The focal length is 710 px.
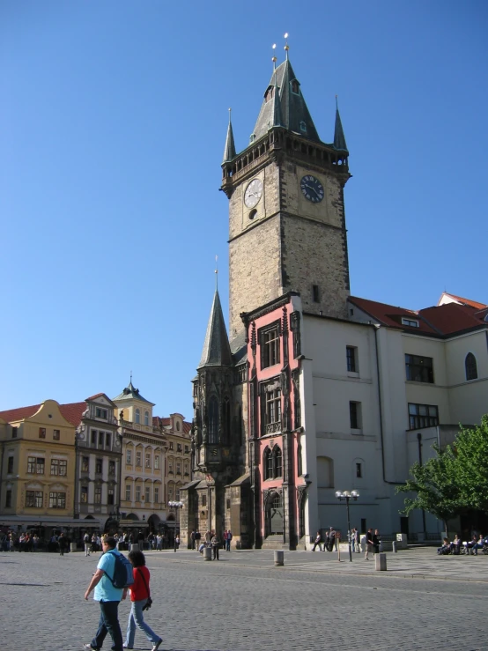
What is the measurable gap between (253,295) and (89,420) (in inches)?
1149

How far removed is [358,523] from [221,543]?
10.1m

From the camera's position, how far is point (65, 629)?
38.9 ft

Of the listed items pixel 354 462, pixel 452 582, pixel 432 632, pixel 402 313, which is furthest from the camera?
pixel 402 313

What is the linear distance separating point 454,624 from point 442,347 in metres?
41.3

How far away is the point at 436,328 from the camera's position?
175 feet

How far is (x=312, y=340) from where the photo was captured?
149 feet

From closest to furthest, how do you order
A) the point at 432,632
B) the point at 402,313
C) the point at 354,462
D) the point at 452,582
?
the point at 432,632
the point at 452,582
the point at 354,462
the point at 402,313

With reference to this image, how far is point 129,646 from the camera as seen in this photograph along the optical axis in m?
10.4

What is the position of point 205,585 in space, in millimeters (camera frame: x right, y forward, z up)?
(-1141, 21031, -7740)

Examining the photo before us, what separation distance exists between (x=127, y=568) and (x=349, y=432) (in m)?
36.8

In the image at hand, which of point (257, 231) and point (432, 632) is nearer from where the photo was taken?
point (432, 632)

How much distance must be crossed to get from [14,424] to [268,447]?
33569 millimetres

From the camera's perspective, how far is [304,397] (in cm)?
4297

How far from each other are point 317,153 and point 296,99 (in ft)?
21.7

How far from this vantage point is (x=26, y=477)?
221ft

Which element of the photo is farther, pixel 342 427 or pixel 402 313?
pixel 402 313

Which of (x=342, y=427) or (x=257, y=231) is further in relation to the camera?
(x=257, y=231)

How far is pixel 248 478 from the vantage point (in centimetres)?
4747

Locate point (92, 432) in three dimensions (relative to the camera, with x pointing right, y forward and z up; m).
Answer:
(-16.27, 75.62, -11.51)

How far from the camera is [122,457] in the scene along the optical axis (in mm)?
79750

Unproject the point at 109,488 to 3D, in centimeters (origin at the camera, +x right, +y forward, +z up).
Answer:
(-1453, 7638, -1763)

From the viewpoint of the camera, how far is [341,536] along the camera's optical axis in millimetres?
43188
